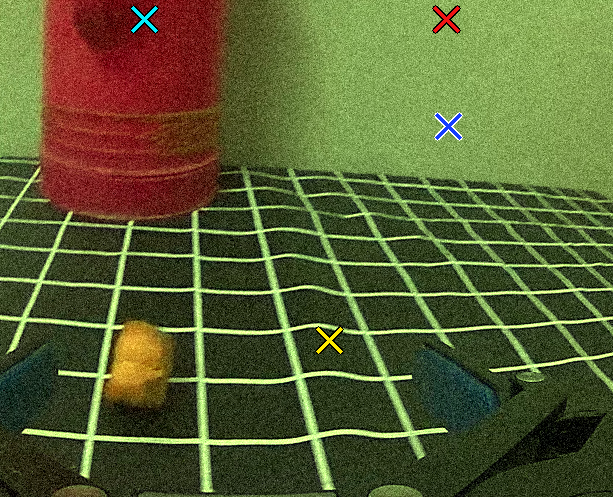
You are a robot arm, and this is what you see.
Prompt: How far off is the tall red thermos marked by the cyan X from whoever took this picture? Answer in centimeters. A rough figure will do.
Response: Looks like 31 cm.

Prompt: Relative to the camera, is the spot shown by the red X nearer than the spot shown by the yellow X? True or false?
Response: false

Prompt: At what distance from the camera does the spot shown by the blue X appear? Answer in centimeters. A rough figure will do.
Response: Approximately 56 cm.

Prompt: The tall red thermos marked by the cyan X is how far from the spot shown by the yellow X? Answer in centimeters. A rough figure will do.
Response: Looks like 23 cm.

